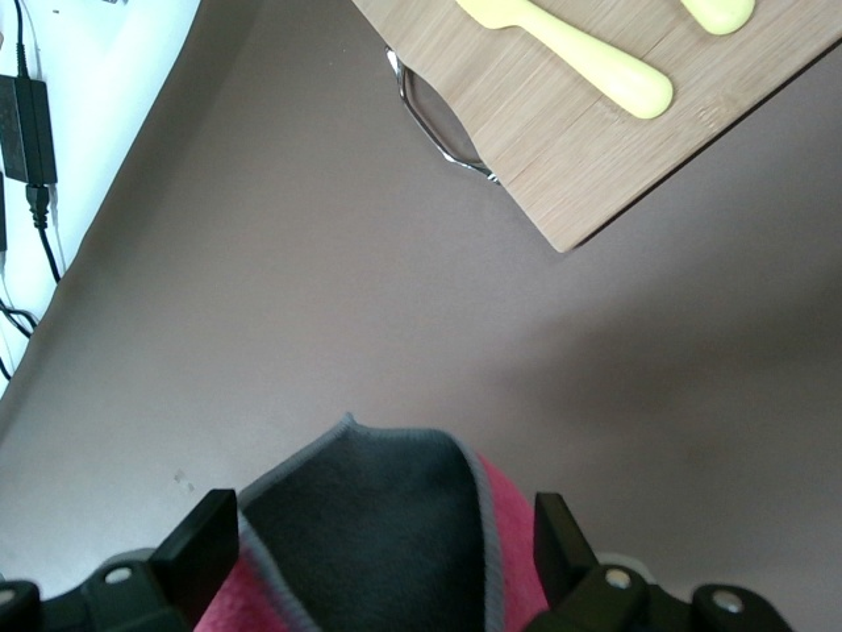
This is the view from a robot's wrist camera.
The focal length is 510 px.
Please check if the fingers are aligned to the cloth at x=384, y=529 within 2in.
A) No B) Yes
B
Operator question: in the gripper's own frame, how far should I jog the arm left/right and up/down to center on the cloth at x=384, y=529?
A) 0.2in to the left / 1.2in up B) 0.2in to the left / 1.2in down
B
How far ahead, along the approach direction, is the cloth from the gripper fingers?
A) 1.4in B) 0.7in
A
